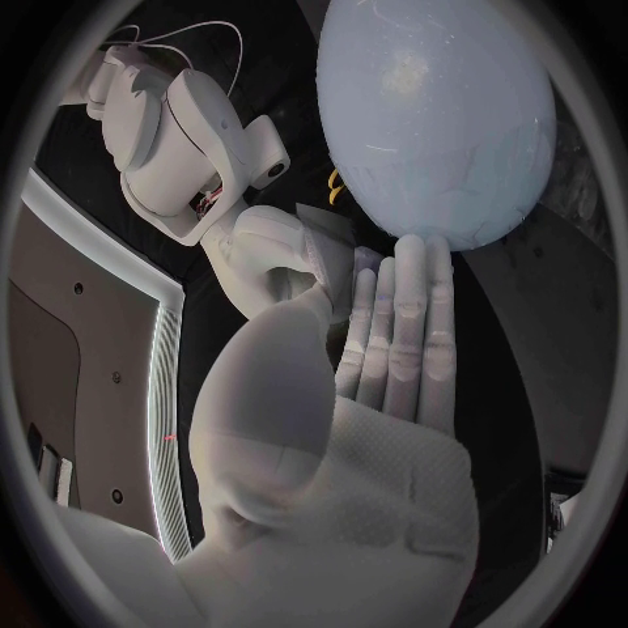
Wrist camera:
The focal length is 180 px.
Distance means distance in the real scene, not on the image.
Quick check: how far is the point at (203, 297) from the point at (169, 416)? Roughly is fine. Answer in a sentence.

My estimate is 0.76 meters.

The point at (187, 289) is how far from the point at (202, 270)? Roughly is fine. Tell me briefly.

0.24 meters or so.

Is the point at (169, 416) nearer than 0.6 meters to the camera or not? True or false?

false

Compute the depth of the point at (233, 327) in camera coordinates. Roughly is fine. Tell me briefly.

0.92 meters, roughly.

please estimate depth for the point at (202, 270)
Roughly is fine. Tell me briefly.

Depth: 1.27 meters.

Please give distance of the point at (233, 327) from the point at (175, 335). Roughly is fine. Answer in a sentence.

I get 0.73 meters.

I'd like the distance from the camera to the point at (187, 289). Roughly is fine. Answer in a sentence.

That's 1.33 meters.

